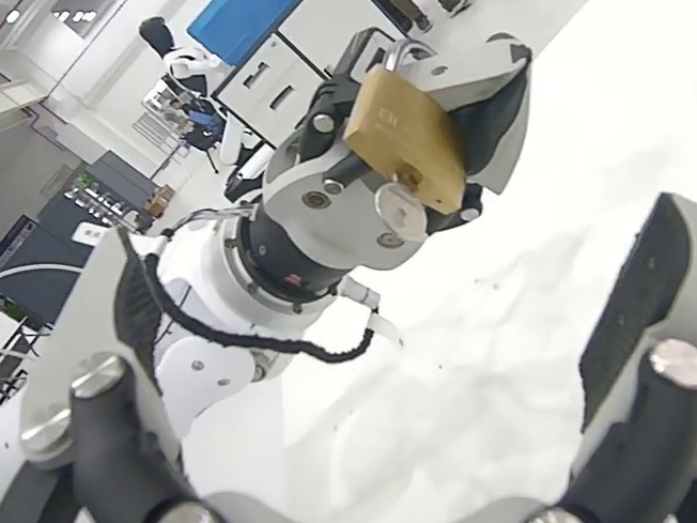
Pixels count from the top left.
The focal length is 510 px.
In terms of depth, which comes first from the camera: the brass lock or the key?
The brass lock.
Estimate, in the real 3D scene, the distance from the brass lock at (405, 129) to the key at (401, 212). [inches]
Approximately 1.7 in.
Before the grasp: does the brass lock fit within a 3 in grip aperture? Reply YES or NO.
YES.
